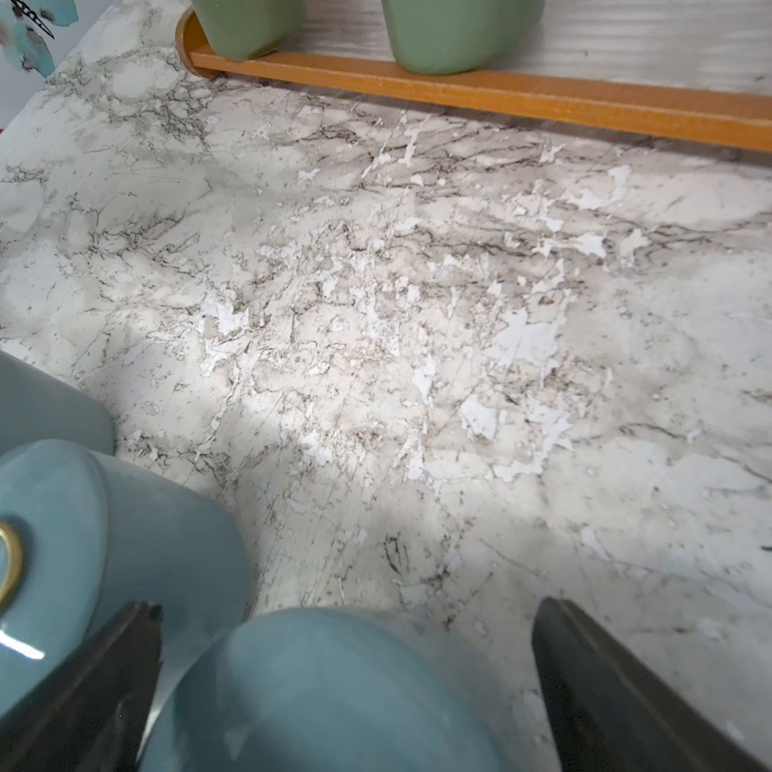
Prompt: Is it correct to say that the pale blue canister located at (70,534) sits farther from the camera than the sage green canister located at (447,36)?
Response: No.

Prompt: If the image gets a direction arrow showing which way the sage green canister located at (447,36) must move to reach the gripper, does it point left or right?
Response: Left.

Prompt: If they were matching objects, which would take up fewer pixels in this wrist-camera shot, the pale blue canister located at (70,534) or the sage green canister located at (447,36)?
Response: The sage green canister.

